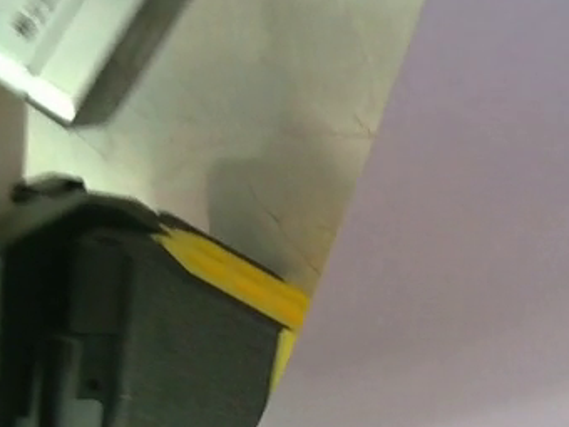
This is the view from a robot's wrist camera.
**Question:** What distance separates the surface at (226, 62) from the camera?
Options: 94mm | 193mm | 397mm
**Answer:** 193mm

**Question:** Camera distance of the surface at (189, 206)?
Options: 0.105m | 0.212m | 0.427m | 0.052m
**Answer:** 0.212m

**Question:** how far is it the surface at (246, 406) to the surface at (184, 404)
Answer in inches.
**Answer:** 0.5in

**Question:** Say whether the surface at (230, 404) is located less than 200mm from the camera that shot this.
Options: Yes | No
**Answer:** Yes

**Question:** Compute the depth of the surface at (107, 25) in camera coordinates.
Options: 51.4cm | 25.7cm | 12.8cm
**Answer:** 12.8cm

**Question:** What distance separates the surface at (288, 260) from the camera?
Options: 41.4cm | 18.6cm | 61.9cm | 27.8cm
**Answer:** 18.6cm

